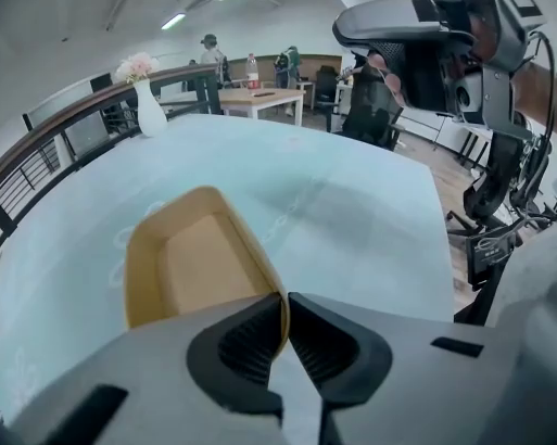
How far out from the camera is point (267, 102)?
1001 millimetres

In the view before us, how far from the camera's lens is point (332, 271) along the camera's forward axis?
0.16m

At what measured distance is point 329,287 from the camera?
152 mm

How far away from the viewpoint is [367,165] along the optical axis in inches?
12.26

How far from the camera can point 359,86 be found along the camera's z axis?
1.05 meters

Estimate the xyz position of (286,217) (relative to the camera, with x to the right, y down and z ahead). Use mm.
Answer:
(10, -6, 213)

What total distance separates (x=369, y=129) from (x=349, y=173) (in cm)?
131.2

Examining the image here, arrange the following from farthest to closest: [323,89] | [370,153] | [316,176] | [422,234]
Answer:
[323,89]
[370,153]
[316,176]
[422,234]

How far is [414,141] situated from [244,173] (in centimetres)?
380.5

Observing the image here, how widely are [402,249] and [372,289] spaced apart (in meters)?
0.08

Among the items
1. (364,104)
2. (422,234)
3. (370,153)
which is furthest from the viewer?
(364,104)

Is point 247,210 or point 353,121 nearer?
point 247,210

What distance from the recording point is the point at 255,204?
0.753 ft

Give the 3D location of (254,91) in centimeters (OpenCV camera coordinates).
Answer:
(-19.1, -101.6, 104.9)

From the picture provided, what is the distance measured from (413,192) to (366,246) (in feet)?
0.61

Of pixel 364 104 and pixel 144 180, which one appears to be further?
pixel 364 104

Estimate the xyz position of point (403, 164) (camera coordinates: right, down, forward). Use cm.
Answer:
(30.5, -13.9, 32.5)

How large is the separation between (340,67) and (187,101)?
11.918 feet

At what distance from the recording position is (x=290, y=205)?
0.23 m

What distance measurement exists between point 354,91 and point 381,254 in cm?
159.9

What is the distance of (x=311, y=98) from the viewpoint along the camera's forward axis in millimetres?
3523

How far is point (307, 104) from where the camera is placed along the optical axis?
368.7cm

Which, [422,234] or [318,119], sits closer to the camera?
[422,234]
